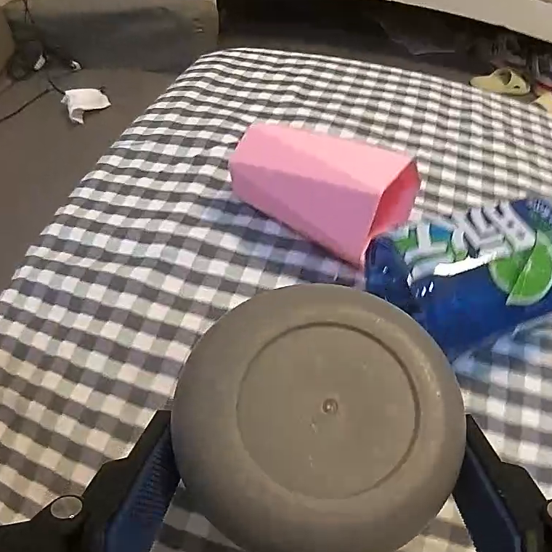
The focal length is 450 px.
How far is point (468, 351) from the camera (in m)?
0.19
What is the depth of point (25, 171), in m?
0.60
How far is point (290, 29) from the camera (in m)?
1.55
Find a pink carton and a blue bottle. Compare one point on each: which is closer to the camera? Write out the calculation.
Pink carton: at (337, 192), depth ≈ 21.4 cm
Blue bottle: at (482, 274), depth ≈ 17.5 cm
Compare the depths: 17.5 < 21.4
Closer: blue bottle
